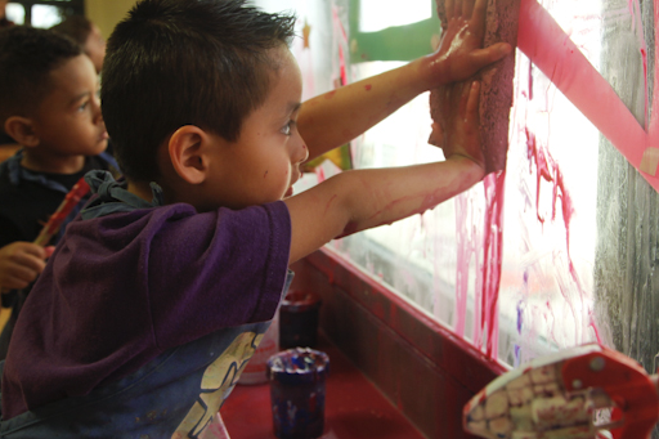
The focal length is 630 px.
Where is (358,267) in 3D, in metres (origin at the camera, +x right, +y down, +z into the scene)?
(0.06, 0.09, 1.22)

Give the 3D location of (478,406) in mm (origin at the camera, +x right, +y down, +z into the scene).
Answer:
(105, 132, 445)

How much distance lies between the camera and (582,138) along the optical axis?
0.65 meters

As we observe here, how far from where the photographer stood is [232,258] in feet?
1.89

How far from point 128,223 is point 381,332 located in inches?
21.5

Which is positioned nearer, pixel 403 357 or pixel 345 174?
pixel 345 174

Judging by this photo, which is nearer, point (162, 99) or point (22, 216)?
point (162, 99)

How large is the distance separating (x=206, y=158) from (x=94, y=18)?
4731mm

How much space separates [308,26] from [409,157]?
1.63 ft

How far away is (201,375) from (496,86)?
46cm

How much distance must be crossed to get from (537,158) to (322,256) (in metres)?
0.66

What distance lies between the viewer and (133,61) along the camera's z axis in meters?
0.66

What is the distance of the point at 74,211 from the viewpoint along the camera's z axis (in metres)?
1.19

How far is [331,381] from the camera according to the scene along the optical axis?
1118mm

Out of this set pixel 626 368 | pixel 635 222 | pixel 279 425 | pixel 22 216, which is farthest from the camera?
pixel 22 216

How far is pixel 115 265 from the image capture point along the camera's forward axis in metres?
0.58

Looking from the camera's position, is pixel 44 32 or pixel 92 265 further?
pixel 44 32

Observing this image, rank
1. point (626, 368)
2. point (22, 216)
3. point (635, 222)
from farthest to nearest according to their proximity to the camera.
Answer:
point (22, 216)
point (635, 222)
point (626, 368)

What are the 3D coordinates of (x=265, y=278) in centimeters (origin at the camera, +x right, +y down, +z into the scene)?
(-6, 6, 59)

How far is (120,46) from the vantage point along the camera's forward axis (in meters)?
0.69

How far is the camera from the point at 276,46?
676 millimetres

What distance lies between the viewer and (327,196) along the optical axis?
66cm

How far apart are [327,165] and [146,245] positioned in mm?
790
